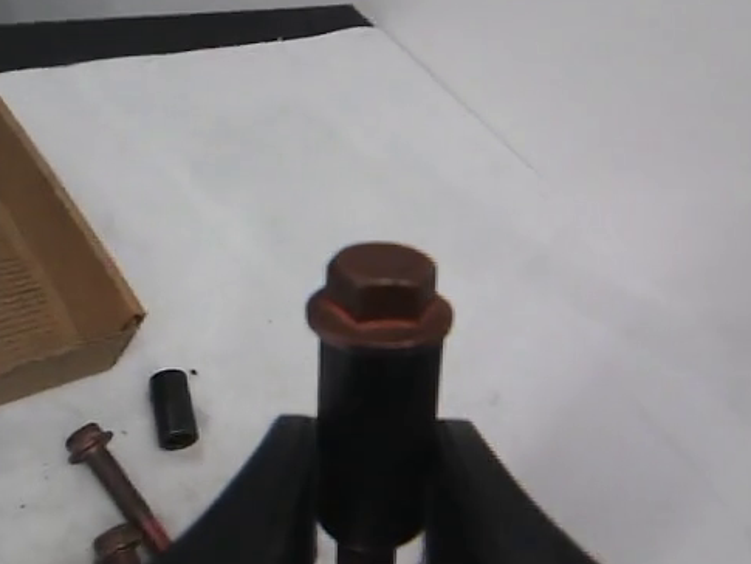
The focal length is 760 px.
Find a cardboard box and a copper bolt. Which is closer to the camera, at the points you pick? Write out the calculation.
Cardboard box: at (17, 298), depth ≈ 36.0 cm
Copper bolt: at (87, 445), depth ≈ 31.4 cm
Compare the depths: 31.4 < 36.0
Closer: copper bolt
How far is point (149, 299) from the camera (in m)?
0.401
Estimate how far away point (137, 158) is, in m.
0.470
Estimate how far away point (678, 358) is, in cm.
63.0
